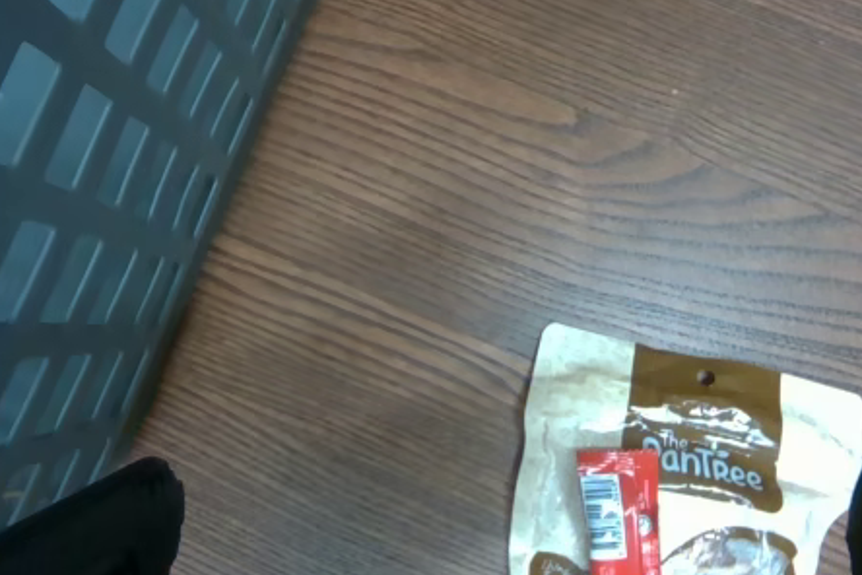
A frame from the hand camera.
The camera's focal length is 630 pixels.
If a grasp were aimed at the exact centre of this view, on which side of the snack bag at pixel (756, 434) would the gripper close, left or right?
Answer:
Left
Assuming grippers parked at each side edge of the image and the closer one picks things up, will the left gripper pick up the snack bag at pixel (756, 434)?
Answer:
No
